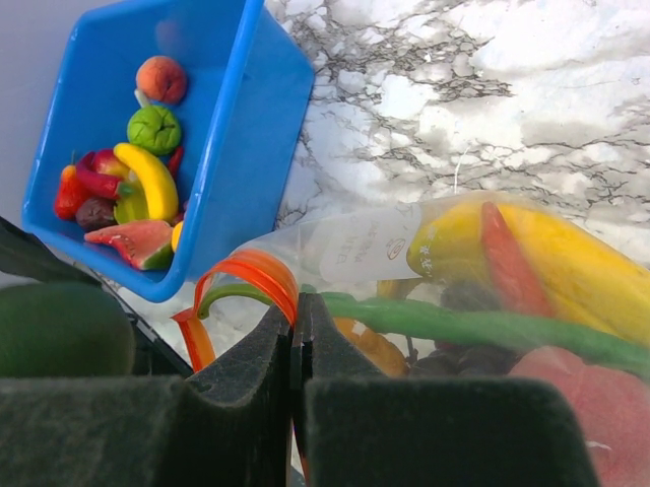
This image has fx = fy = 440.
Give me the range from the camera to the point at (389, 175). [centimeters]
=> It's roughly 40.4cm from the lens.
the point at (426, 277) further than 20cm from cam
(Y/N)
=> Y
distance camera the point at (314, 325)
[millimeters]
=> That's 109mm.
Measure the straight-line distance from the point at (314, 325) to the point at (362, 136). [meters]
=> Roughly 0.348m in a straight line.
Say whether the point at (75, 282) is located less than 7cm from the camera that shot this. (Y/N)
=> N
